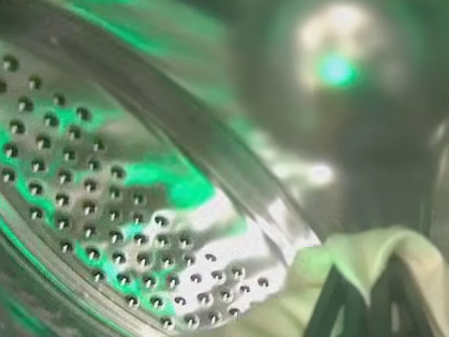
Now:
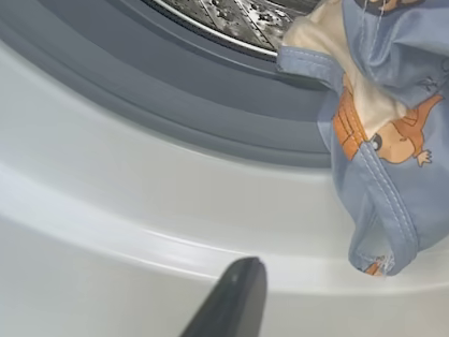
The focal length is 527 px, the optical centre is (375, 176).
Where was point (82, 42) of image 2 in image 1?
out of view
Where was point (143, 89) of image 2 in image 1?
out of view
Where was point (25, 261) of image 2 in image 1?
out of view
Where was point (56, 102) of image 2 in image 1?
out of view
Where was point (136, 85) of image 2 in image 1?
out of view
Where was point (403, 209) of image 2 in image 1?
out of view
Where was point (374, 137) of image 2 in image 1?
out of view
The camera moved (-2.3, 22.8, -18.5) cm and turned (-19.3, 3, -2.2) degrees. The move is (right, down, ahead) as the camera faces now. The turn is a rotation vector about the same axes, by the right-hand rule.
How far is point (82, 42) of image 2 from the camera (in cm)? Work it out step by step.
Same point in image 1: out of view, so can't triangulate
Estimated depth: about 21.9 cm
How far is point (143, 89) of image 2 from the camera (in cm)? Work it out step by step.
Same point in image 1: out of view, so can't triangulate
Estimated depth: about 22.8 cm
